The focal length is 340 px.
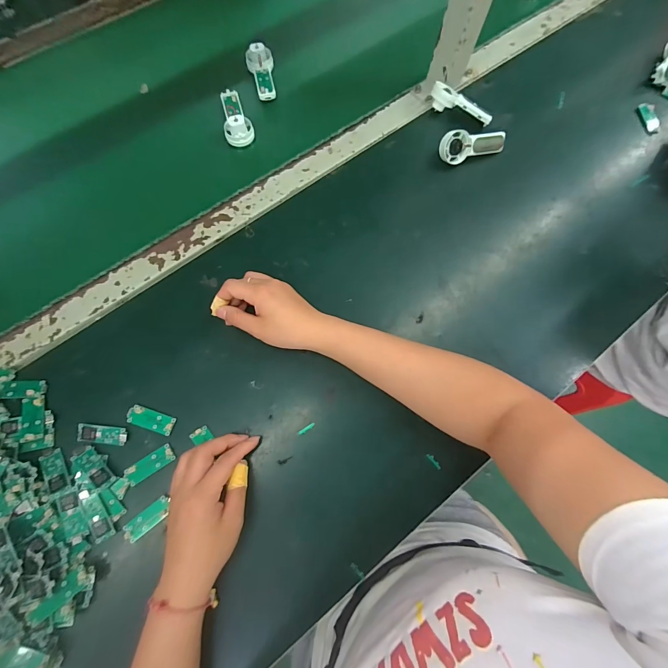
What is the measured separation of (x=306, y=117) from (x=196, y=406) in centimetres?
45.1

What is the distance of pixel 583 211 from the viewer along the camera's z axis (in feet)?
1.458

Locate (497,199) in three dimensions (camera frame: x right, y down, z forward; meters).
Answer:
(0.222, -0.183, 0.454)

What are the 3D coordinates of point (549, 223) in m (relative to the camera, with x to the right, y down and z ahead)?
(0.282, -0.145, 0.439)

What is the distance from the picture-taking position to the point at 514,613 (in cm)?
19.9

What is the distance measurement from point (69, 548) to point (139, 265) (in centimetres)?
30.4

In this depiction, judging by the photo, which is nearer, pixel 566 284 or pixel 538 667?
pixel 538 667

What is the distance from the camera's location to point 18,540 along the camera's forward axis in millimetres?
306

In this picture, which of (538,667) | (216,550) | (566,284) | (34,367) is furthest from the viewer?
(566,284)

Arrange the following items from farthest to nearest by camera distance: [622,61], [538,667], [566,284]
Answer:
1. [622,61]
2. [566,284]
3. [538,667]

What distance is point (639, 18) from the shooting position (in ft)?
1.788

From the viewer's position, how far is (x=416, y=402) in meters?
0.350

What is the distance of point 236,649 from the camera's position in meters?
0.305

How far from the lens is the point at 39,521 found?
316mm

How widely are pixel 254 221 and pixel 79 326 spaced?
0.242m

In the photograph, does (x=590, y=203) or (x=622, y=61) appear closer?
(x=590, y=203)

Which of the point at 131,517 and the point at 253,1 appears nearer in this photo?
the point at 131,517

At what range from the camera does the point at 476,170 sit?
1.502ft

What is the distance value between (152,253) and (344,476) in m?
0.354

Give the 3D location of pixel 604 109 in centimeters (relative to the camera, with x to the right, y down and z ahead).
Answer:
(40.6, -33.7, 50.3)

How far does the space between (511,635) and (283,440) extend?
23.9 cm

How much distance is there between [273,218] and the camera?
0.440 m

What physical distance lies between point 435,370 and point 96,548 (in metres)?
0.377
